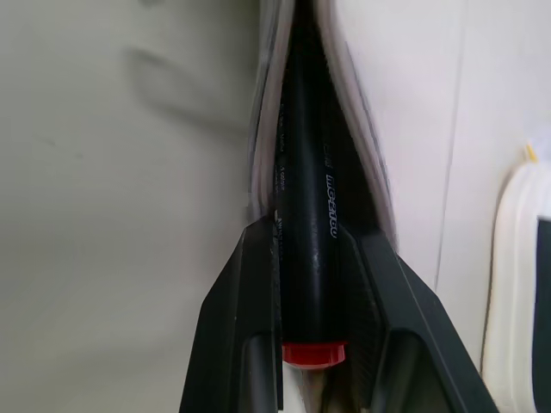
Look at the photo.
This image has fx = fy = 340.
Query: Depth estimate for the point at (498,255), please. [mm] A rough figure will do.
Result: 328mm
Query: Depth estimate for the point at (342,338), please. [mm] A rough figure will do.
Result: 77mm
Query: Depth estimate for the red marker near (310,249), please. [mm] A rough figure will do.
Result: 81mm
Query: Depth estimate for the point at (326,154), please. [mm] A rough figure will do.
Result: 89mm
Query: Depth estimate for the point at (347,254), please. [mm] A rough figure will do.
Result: 78mm
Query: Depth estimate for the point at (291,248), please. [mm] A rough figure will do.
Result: 83mm
